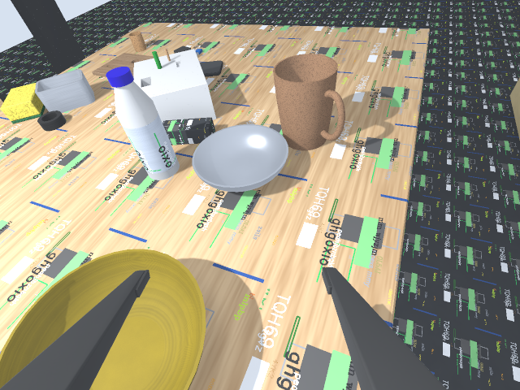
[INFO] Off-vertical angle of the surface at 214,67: 89 deg
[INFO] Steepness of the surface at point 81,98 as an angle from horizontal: 90 deg
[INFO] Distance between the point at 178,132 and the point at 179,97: 66 mm
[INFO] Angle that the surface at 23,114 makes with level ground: 89 deg
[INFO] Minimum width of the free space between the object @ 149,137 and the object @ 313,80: 174 mm
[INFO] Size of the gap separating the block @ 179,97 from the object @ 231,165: 96 mm
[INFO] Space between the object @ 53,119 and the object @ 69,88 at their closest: 21 mm
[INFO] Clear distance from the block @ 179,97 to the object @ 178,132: 8 mm
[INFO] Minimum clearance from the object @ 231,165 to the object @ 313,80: 14 mm
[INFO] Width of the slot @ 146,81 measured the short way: 19 mm
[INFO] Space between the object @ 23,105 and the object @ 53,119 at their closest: 41 mm
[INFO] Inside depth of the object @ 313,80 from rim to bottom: 117 mm
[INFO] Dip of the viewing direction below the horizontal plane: 47 deg
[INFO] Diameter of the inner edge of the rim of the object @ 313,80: 86 mm
